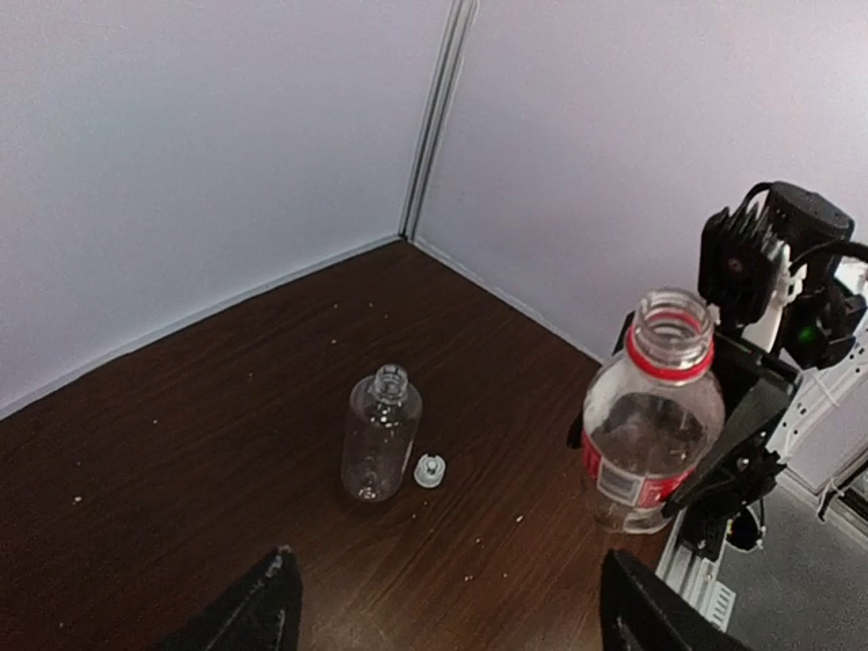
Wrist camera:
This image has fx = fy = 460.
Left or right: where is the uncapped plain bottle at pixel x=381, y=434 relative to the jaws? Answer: left
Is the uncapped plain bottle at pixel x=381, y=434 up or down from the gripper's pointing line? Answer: down
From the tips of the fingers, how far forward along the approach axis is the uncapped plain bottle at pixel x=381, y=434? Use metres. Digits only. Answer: 0.265
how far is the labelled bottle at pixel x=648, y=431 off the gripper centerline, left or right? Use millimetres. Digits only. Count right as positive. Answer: 72
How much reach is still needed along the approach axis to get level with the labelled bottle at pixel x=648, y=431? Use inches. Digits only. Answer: 2.5
